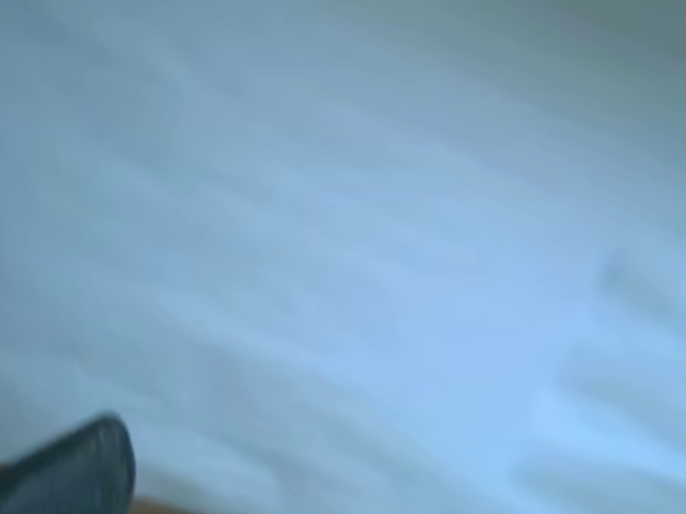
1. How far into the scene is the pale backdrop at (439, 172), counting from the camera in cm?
62.2 cm
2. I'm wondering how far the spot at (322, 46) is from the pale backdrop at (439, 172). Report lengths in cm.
17.0 cm
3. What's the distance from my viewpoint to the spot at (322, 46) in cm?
59.1 cm
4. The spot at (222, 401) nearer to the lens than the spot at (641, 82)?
nope
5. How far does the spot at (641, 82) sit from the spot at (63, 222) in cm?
60.5 cm
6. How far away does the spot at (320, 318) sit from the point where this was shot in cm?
67.8 cm
